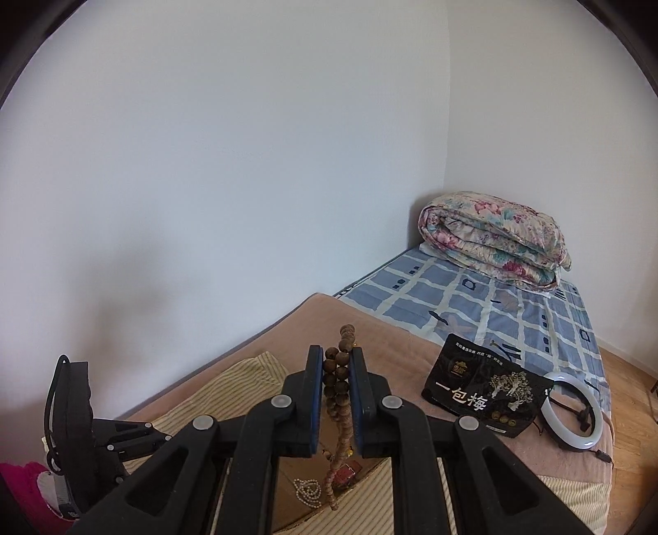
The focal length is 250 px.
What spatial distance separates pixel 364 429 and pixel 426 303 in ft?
2.47

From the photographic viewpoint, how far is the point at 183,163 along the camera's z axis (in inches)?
12.48

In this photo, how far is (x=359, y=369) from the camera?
99 mm

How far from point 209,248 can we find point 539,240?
3.634 feet

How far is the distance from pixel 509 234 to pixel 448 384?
77.6 centimetres

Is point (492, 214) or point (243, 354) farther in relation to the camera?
point (492, 214)

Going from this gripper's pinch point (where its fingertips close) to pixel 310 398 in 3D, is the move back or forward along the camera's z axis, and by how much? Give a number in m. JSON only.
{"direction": "back", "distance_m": 0.050}

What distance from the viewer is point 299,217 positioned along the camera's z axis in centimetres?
57.4

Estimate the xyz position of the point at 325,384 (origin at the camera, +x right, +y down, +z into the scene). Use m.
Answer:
(-0.002, 0.046, 0.114)

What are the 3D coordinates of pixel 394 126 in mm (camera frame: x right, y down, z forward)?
(220, -555, 731)

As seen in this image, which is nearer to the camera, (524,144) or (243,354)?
(243,354)

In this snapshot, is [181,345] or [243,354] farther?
[243,354]

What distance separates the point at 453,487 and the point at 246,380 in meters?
0.48

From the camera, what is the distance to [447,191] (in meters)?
1.36

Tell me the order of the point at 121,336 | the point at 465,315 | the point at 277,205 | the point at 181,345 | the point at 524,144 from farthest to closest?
the point at 524,144, the point at 465,315, the point at 277,205, the point at 181,345, the point at 121,336

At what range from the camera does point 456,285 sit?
881 mm

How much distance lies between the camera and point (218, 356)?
519mm

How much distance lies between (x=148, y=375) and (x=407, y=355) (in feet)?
1.85

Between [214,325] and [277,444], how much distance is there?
483 millimetres

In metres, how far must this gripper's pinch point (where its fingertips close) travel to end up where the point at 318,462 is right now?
0.31

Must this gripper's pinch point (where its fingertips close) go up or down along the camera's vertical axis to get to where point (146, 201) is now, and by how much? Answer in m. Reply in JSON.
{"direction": "up", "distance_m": 0.166}

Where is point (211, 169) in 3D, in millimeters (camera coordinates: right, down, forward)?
(-202, -198, 362)

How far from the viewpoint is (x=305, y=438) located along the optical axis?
64 mm

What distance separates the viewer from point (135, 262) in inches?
12.34

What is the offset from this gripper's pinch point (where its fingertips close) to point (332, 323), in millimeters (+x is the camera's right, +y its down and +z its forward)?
(3, 56, 508)

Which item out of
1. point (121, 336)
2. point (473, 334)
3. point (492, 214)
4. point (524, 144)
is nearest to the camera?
point (121, 336)

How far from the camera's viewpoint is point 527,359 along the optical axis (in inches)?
20.98
